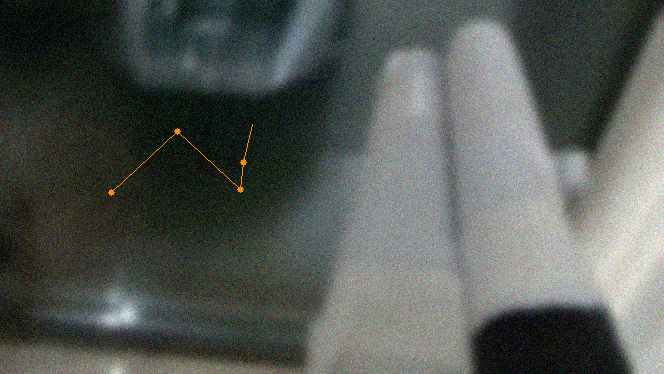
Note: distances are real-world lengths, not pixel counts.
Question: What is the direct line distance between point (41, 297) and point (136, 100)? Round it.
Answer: 50 centimetres.

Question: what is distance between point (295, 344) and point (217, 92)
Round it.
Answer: 49 centimetres.

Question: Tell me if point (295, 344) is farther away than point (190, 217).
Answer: Yes.

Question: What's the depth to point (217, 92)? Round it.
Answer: 78 centimetres.

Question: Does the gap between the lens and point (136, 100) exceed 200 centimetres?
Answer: No.

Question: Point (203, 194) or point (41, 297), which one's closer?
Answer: Point (203, 194).

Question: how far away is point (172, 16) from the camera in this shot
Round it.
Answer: 71 centimetres.

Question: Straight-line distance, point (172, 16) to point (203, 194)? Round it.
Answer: 28 centimetres.

